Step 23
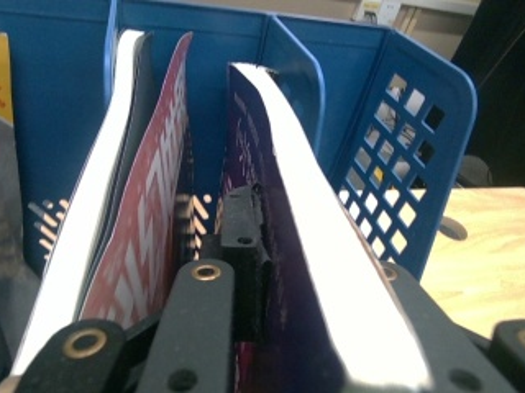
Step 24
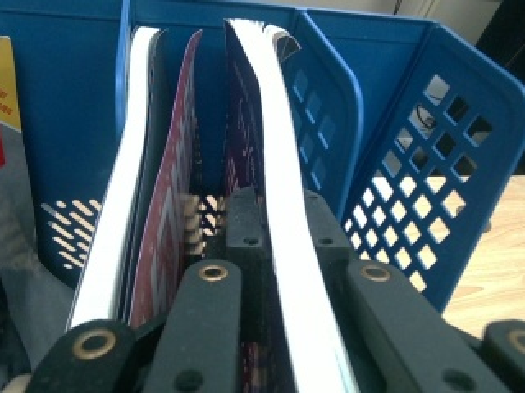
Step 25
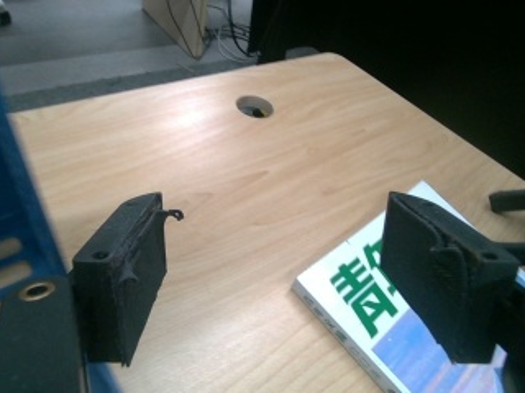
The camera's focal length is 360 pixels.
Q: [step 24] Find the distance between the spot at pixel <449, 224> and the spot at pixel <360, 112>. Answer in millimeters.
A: Approximately 107 mm.
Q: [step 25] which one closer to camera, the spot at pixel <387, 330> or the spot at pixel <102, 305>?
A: The spot at pixel <102, 305>.
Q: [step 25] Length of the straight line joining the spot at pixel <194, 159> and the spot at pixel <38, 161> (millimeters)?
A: Approximately 148 mm.
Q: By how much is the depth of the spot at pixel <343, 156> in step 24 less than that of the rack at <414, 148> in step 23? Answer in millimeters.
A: 73 mm.
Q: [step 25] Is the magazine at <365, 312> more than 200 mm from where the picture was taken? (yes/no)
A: Yes.
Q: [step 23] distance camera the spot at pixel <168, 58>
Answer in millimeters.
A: Approximately 196 mm.
